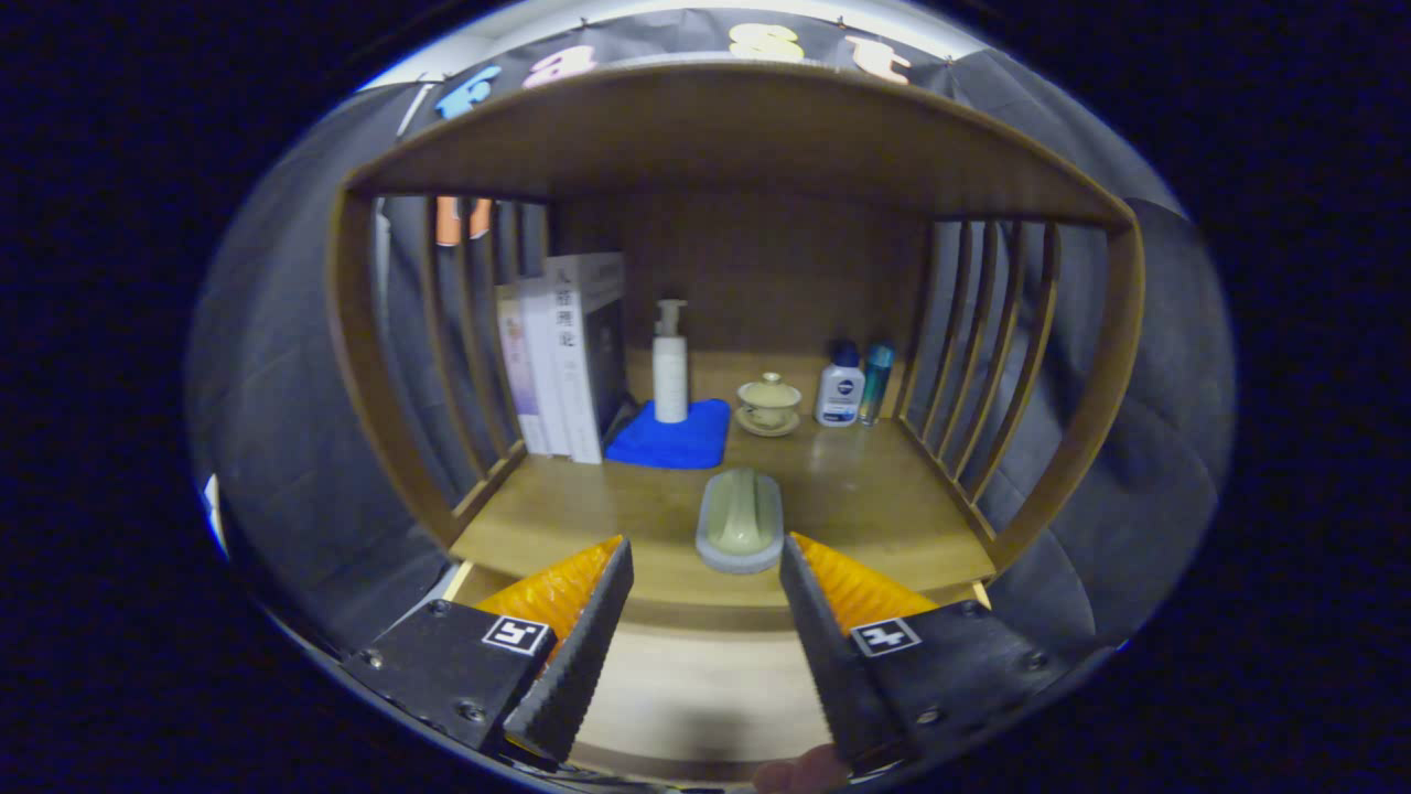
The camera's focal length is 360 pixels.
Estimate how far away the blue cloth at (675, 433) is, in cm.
44.1
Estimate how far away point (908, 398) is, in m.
0.487
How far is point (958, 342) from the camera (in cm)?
35.4
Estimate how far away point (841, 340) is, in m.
0.477
